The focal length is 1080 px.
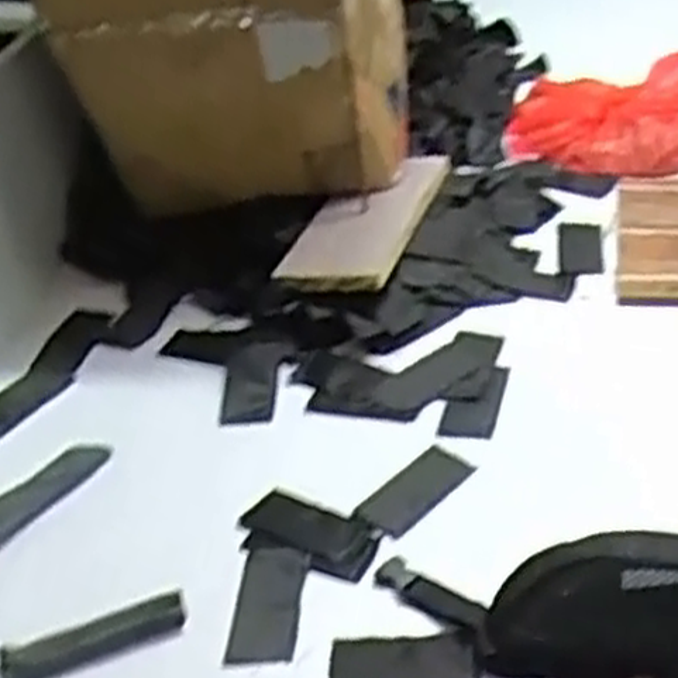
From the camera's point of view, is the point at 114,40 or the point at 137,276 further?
the point at 137,276

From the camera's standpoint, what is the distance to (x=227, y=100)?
122.1cm

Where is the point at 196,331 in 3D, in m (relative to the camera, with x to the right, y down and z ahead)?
(-0.160, -0.007, 1.243)

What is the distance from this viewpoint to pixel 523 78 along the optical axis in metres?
1.676

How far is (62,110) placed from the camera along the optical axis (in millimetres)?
1259

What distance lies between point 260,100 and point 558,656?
70.2cm

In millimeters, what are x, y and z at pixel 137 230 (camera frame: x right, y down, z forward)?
(-240, -128, 1337)

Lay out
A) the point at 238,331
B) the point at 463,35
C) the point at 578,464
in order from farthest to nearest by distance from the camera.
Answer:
1. the point at 463,35
2. the point at 238,331
3. the point at 578,464

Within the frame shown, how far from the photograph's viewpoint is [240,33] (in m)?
1.157

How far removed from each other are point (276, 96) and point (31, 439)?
0.448 m

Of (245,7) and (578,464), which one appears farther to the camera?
(245,7)

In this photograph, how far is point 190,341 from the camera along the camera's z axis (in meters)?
1.228

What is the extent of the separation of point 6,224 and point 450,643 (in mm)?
736

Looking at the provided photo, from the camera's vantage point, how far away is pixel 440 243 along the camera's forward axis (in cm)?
128.4

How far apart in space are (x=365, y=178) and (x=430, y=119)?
202 mm

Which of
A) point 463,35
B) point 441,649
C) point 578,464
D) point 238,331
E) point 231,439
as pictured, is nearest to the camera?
point 441,649

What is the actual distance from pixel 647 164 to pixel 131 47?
696 millimetres

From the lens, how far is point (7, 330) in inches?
47.61

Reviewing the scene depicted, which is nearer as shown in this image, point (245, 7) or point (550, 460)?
point (550, 460)

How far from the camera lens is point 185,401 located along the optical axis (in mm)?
1118

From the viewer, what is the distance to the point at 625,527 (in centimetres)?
91.7

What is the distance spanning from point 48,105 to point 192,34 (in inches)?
7.87

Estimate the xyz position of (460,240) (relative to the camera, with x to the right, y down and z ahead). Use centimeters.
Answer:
(14.6, -11.8, 129.9)
